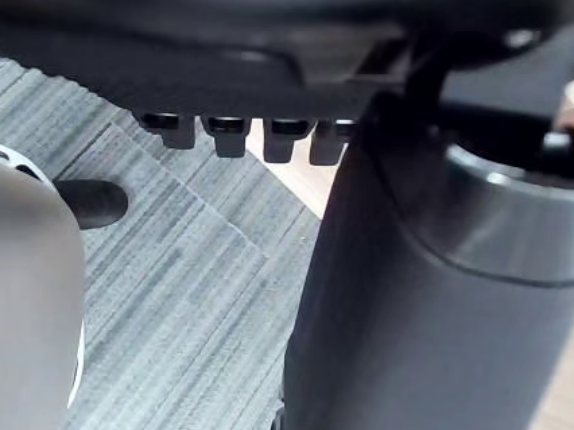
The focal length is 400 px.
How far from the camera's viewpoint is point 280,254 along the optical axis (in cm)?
66.6

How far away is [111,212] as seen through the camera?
20.74 inches

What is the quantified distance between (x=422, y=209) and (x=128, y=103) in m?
0.062

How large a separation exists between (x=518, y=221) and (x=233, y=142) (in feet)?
0.316

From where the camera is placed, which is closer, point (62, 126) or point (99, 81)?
point (99, 81)

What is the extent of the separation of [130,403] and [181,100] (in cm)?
60.6

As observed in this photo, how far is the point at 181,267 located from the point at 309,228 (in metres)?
0.225

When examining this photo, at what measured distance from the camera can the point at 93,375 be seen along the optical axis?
1.781ft

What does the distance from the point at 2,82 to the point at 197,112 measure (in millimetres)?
562

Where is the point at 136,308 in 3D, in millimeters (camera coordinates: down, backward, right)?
(133, -567, -217)

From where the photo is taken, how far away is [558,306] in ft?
0.148

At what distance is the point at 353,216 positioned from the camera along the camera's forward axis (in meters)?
0.052

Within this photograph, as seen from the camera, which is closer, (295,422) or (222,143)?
(295,422)

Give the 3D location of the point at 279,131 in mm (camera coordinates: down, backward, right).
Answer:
(-23, -111, -2)

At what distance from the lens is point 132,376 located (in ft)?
1.854

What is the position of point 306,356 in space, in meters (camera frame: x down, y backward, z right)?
(0.022, -0.062, 0.003)

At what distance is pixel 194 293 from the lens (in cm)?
60.3

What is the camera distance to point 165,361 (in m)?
0.584

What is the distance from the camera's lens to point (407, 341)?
1.90 inches

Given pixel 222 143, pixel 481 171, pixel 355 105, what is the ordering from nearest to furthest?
pixel 481 171 → pixel 355 105 → pixel 222 143

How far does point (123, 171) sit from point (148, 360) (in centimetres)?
27.5

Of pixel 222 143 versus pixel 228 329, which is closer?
pixel 222 143

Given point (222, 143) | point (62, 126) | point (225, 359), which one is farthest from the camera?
point (225, 359)
